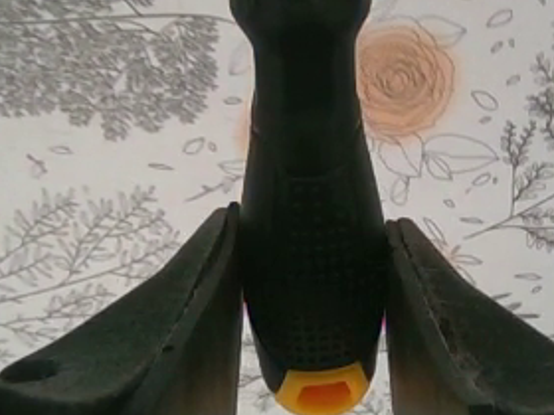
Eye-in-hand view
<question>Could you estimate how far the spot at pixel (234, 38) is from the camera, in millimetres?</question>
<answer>~258 mm</answer>
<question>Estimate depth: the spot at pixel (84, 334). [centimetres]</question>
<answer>~9.1 cm</answer>
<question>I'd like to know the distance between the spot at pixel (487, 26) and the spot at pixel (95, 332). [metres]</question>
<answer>~0.191 m</answer>
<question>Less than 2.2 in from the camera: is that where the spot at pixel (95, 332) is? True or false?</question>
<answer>false</answer>
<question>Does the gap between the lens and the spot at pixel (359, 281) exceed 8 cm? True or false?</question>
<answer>true</answer>
